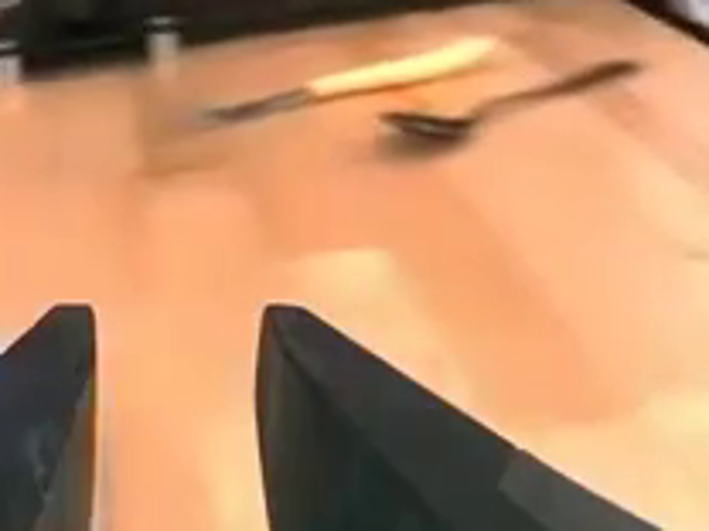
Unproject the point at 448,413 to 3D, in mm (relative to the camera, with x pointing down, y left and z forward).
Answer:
(11, -6, 87)

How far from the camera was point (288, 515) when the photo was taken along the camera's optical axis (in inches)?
3.80

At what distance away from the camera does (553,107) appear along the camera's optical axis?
64.9 cm

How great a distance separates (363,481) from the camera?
0.079 meters

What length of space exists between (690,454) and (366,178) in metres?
0.233

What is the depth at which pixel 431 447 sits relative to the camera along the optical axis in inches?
3.12

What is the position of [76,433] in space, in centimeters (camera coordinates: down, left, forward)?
(1.2, 1.9, 7.6)

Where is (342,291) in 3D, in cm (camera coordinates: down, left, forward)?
(1.0, 0.7, 48.1)

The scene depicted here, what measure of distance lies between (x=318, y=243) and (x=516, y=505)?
0.447 m

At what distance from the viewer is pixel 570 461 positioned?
15.13 inches

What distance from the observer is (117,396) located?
16.42 inches

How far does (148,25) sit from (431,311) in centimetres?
40.1

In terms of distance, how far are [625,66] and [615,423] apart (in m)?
0.348

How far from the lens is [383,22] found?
80.0 cm

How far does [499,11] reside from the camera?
0.809 m

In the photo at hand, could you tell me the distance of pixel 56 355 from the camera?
0.293ft
